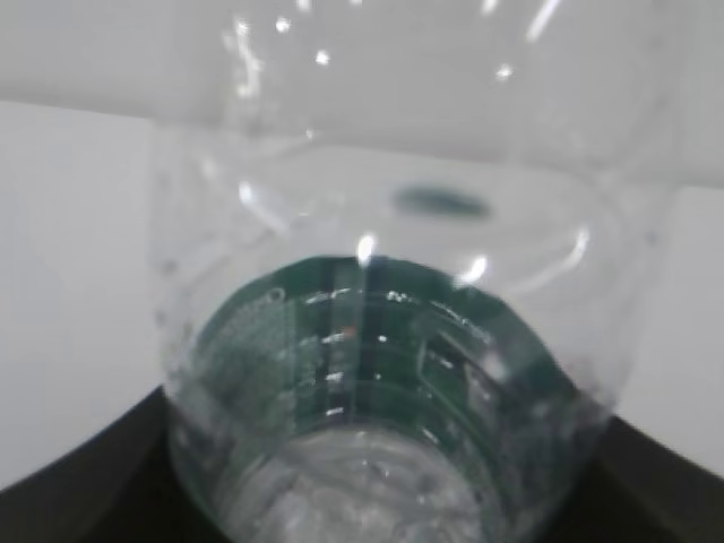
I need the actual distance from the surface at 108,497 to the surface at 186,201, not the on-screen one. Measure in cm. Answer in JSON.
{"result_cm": 23.4}

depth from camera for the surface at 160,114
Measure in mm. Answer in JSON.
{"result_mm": 374}

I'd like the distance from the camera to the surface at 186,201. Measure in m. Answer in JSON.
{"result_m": 0.286}

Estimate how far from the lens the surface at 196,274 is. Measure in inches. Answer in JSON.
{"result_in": 9.4}

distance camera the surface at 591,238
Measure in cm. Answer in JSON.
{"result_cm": 28.2}

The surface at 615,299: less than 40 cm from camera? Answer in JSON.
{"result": true}

